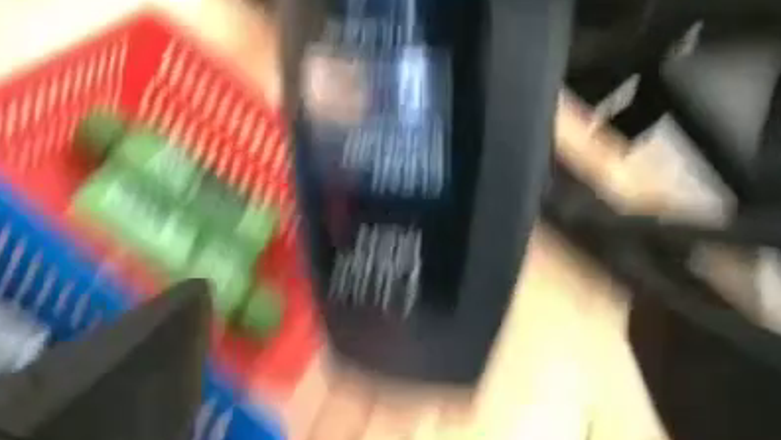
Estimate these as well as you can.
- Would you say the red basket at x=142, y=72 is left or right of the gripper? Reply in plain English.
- Left, I think.
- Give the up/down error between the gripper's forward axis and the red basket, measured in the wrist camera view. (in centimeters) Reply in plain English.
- 0.8cm up in the wrist view.
